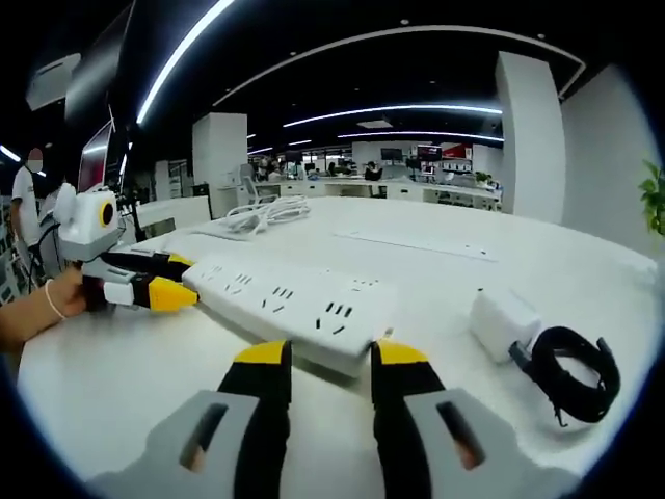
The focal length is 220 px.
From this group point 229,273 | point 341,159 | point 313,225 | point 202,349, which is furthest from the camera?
point 341,159

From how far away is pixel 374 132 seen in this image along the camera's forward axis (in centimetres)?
479.6

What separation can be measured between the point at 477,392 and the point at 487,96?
15.447 ft

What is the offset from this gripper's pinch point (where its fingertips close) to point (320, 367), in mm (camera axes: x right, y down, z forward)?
(-19, 22, 1)

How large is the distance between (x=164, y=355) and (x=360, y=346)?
0.519 ft

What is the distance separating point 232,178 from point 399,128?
405.4 cm

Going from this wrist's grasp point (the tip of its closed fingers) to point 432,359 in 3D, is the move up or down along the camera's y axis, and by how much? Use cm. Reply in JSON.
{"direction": "down", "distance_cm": 2.2}

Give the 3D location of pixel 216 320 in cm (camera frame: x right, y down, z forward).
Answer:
(-10.7, 6.6, 17.6)

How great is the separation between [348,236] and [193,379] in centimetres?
33.9

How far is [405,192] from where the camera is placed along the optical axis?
2.183 metres

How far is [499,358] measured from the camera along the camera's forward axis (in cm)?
10.2

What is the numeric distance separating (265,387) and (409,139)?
5.756 meters

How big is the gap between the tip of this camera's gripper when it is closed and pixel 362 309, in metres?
0.022

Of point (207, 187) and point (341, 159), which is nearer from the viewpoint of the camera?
point (207, 187)

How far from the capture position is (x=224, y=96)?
9.977 ft

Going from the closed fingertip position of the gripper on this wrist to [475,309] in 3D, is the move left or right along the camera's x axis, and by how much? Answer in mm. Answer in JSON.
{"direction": "right", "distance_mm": 98}

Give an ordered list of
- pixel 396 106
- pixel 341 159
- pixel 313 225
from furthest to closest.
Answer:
pixel 341 159
pixel 396 106
pixel 313 225

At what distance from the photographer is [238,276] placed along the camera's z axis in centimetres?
18.4

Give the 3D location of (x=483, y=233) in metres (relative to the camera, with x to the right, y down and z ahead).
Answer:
(0.348, -0.036, 0.419)

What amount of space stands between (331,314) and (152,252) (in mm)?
233

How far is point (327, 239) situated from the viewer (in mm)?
391

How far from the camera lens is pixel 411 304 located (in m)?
0.196

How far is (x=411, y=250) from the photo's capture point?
328 mm

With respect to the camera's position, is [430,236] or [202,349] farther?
[430,236]

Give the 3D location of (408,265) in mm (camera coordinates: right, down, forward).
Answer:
(101, 22, 276)

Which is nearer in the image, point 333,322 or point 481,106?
point 333,322

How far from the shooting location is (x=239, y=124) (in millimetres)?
3821
